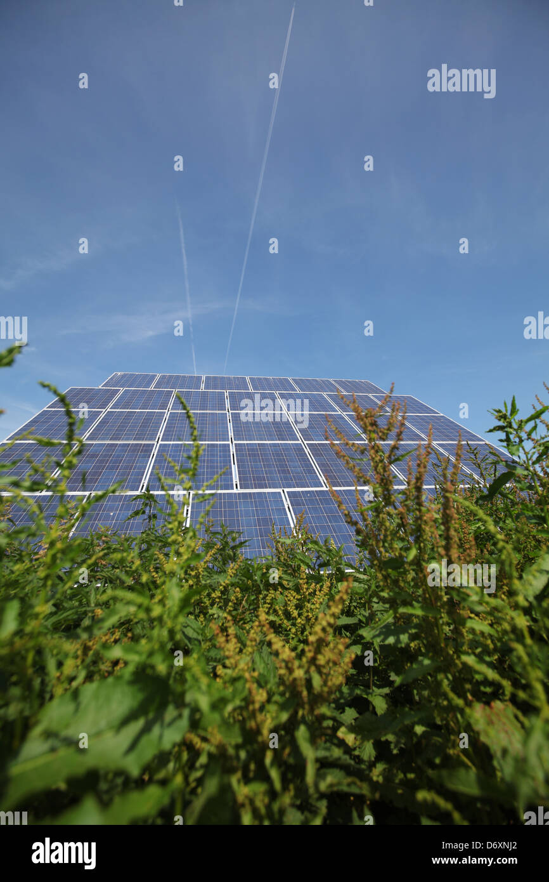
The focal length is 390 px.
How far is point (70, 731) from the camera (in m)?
1.045
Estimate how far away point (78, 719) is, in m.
1.054
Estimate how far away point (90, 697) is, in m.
1.068
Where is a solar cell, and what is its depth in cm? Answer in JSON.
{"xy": [120, 515], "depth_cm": 381.9}
